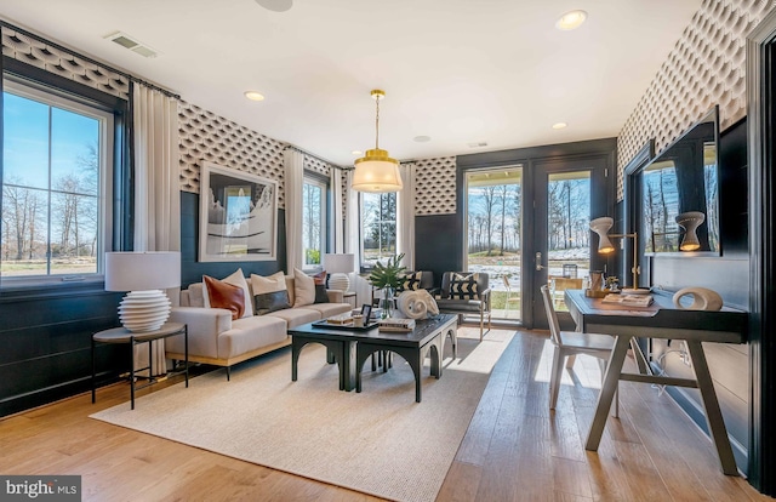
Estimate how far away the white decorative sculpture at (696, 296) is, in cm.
188.8
